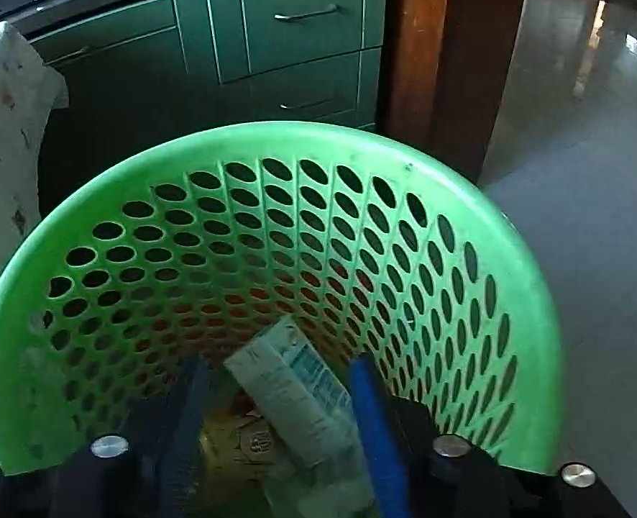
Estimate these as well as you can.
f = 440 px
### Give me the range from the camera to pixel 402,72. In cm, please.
95.0cm from the camera.

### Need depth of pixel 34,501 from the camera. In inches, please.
Pixel 34,501 sits about 2.4in away.

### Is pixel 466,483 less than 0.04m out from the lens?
nope

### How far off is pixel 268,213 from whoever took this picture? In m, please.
Estimated at 0.298m.

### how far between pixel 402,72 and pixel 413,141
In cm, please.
My estimate is 17.6cm.

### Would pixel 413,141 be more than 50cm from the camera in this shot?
yep

